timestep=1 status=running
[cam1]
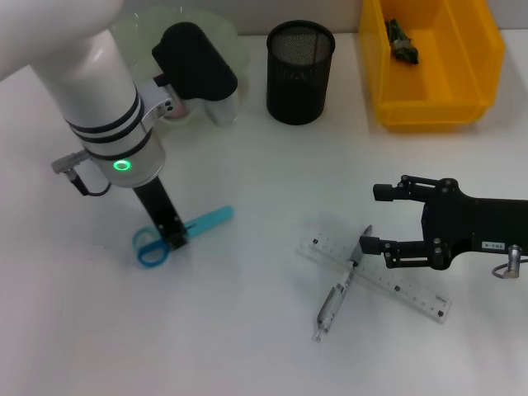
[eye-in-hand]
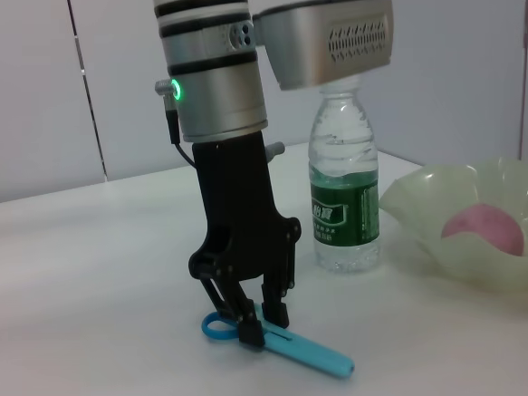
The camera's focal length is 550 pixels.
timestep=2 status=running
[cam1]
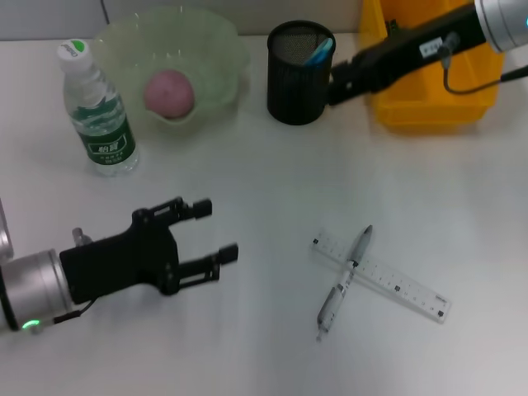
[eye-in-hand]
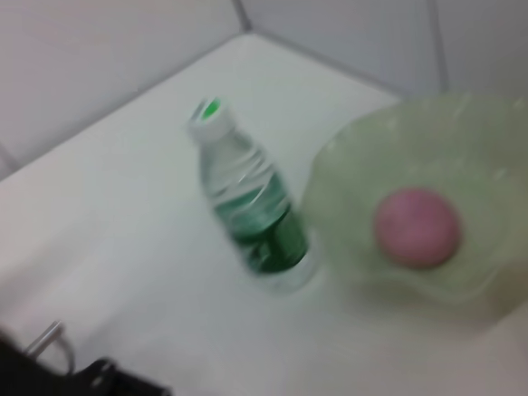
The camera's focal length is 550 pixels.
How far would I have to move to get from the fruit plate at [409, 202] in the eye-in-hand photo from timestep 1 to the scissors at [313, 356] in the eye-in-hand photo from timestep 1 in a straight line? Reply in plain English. I get 8.4 inches.
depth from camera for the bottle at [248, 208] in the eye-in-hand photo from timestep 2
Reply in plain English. It's about 15.4 inches away.
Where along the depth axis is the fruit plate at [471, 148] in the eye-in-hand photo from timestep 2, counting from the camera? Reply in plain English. Approximately 18.8 inches.
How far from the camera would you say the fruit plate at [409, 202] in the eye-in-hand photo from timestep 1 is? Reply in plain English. Close to 20.7 inches.
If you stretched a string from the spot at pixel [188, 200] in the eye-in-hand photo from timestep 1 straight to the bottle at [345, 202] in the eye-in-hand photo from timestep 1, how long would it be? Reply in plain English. Just about 12.0 inches.
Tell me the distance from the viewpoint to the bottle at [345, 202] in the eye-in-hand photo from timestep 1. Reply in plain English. Roughly 18.0 inches.
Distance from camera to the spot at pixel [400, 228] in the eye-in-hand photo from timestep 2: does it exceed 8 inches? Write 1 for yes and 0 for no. 1
